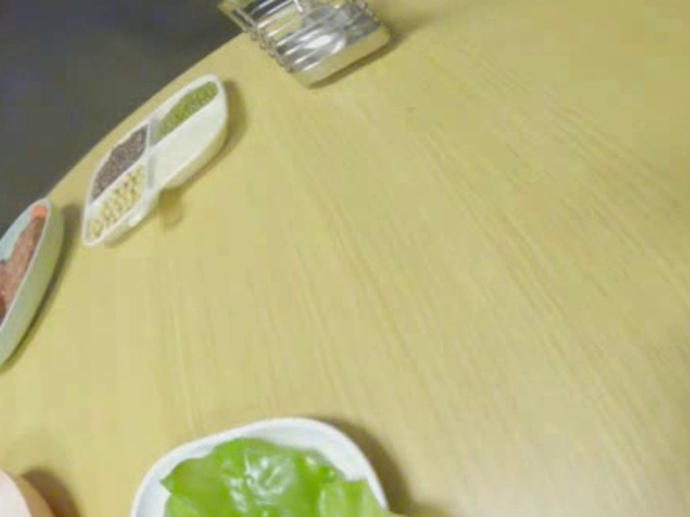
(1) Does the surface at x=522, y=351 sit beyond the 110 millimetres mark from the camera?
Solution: Yes.
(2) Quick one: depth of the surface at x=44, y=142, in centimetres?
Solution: Estimated at 68.1 centimetres.
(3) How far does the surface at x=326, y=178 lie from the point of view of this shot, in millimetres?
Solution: Roughly 285 millimetres from the viewpoint.
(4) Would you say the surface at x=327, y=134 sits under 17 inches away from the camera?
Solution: Yes.
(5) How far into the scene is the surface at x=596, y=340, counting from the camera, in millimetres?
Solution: About 149 millimetres from the camera.
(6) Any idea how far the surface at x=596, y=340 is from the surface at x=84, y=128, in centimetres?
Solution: About 77.1 centimetres, straight-line.
